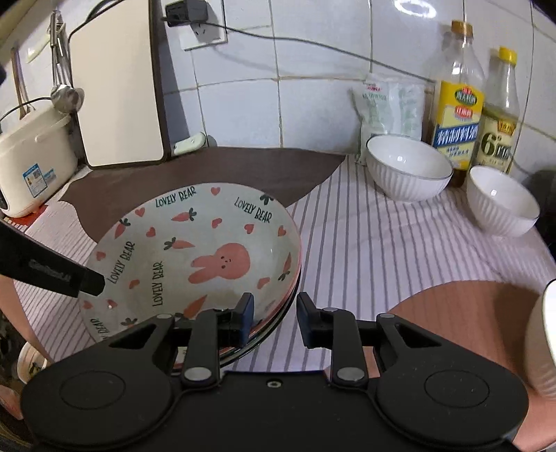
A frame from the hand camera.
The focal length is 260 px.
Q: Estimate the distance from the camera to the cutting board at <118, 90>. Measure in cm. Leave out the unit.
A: 37.3
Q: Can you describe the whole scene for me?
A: A kitchen counter with a striped surface and round brown mats holds a stack of oval plates, some white bowls, a crumpled packet and two bottles. A white board and a pale rice cooker-like appliance are on the left, and the wall behind is covered in pale tiles. Black gripper parts fill much of the foreground.
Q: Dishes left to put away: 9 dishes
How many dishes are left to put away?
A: There are 9 dishes left to put away.
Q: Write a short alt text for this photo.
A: A black gripper reaches over a kitchen counter with patterned plates, white bowls and bottles in front of a tiled wall.
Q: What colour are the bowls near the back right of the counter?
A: The bowls are white.
